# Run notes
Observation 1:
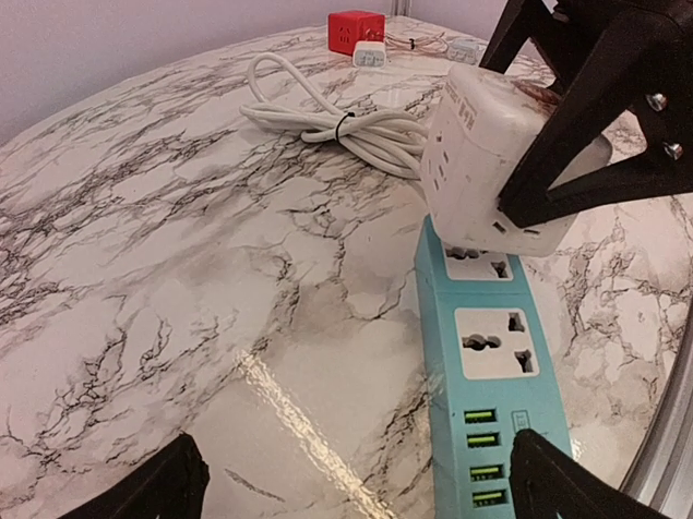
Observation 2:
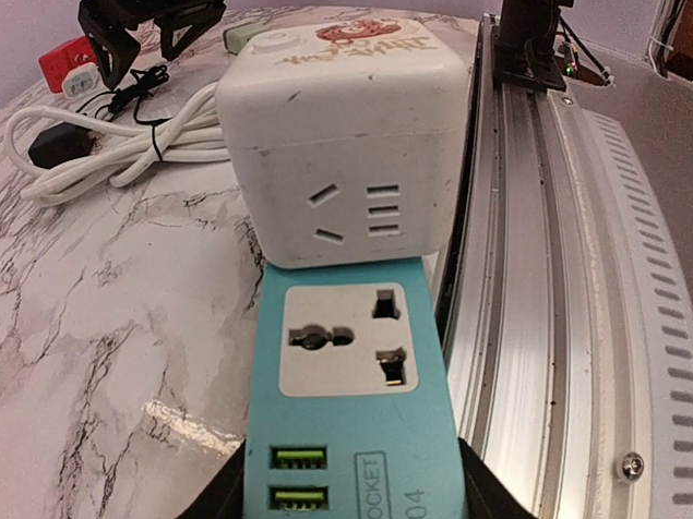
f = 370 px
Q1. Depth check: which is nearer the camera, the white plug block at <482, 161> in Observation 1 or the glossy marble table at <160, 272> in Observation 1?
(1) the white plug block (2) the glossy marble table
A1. 1

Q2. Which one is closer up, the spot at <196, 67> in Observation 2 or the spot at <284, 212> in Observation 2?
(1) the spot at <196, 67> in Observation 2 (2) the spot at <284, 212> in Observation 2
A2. 2

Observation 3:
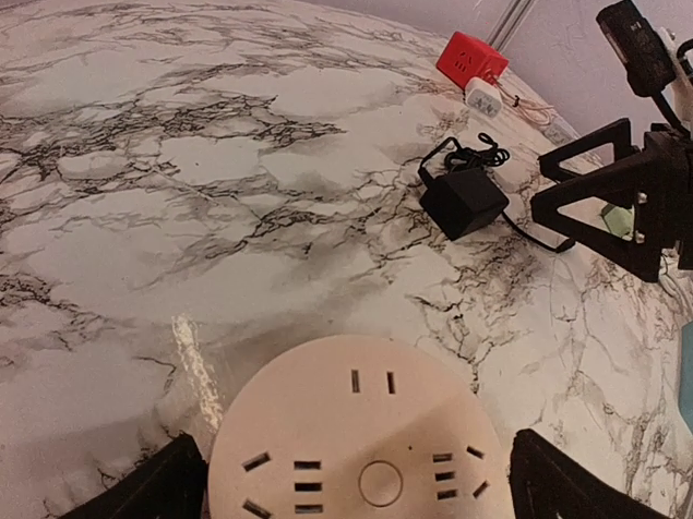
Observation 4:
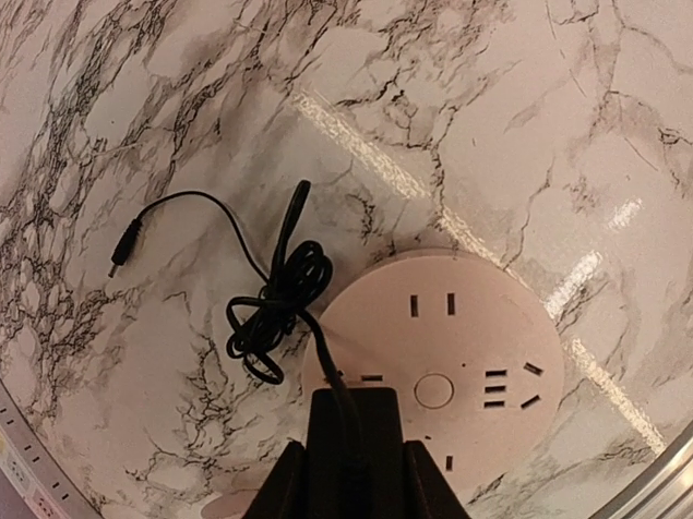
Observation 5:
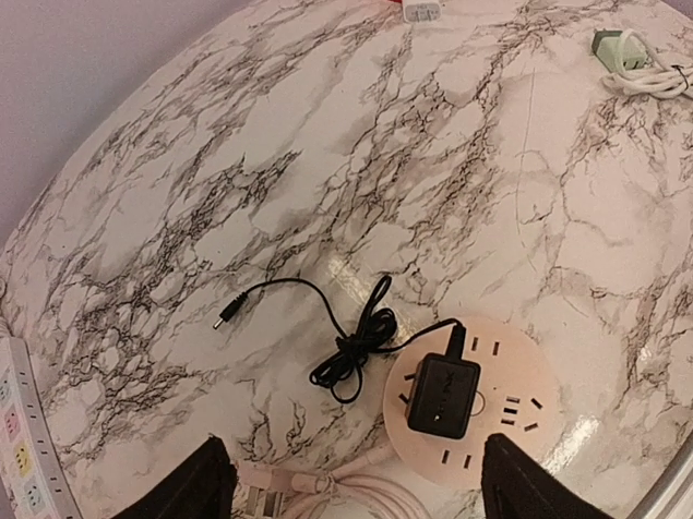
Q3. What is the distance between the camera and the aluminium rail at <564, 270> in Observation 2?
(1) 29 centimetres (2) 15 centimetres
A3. 2

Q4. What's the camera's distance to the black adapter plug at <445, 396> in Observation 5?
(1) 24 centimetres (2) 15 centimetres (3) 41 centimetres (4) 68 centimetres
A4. 2

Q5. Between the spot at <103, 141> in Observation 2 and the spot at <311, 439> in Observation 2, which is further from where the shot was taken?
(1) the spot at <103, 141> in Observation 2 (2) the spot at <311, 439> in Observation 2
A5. 1

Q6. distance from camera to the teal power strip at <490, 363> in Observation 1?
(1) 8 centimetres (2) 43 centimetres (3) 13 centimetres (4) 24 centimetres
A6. 3

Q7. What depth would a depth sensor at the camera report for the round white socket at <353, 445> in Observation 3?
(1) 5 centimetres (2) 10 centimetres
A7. 2

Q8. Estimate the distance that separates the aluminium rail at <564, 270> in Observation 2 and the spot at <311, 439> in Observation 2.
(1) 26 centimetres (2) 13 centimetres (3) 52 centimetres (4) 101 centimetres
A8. 2

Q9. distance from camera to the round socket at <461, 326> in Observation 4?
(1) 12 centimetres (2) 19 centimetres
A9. 1

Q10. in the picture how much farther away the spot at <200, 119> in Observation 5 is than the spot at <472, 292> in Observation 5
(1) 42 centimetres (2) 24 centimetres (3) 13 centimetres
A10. 3

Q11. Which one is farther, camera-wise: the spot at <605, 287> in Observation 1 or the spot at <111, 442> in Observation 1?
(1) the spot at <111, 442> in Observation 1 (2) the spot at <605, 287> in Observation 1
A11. 2

